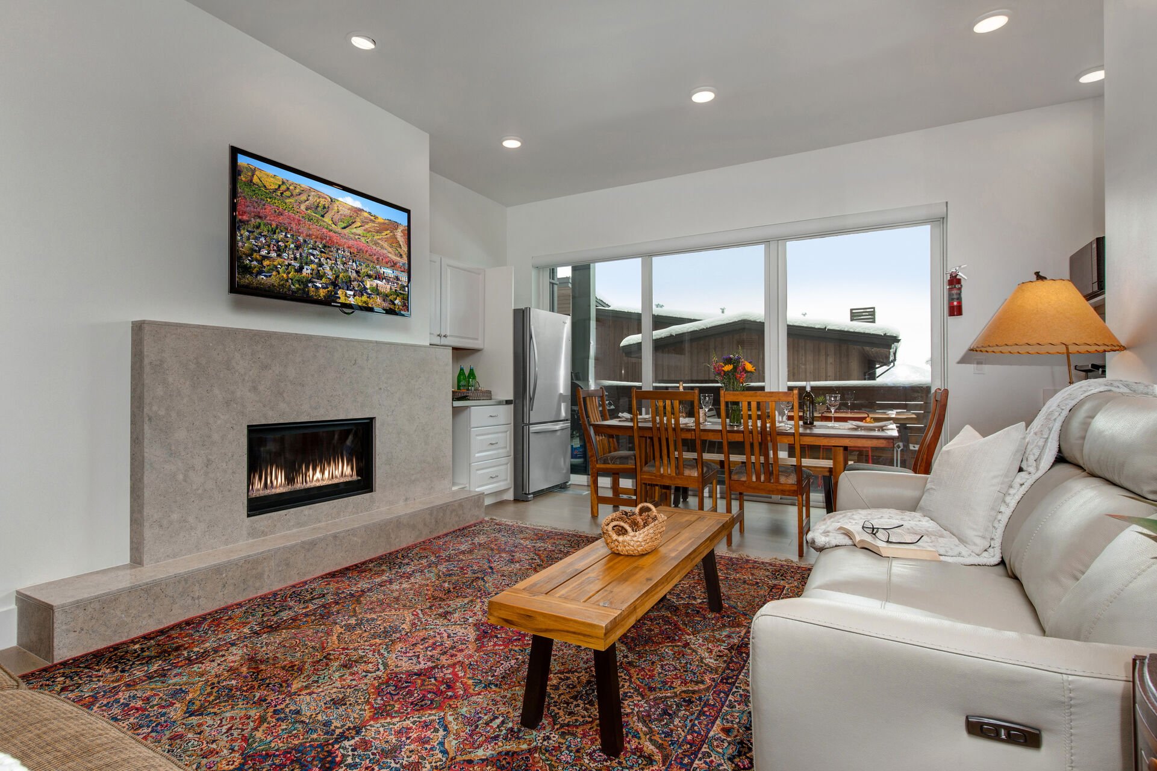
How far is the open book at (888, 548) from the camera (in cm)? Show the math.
Endpoints: (838, 529), (938, 554)
True size ≈ 33.5 cm
Size in the image = √((938 − 838)² + (554 − 529)²) = 103 px
Focal length ≈ 580 px
Distance from the camera = focal length × true size ÷ size in the image = 580 × 33.5 ÷ 103 = 188.6 cm
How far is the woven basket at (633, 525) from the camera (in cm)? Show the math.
Endpoints: (601, 528), (664, 528)
True size ≈ 22.5 cm
Size in the image = 664 − 601 = 63 px
Distance from the camera = focal length × true size ÷ size in the image = 580 × 22.5 ÷ 63 = 207.1 cm
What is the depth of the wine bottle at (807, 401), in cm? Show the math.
Endpoints: (806, 381), (810, 426)
True size ≈ 29.8 cm
Size in the image = √((810 − 806)² + (426 − 381)²) = 45 px
Distance from the camera = focal length × true size ÷ size in the image = 580 × 29.8 ÷ 45 = 384.1 cm
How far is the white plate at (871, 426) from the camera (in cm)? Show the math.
Endpoints: (851, 426), (894, 425)
True size ≈ 27.8 cm
Size in the image = √((894 − 851)² + (426 − 425)²) = 43 px
Distance from the camera = focal length × true size ÷ size in the image = 580 × 27.8 ÷ 43 = 375.0 cm
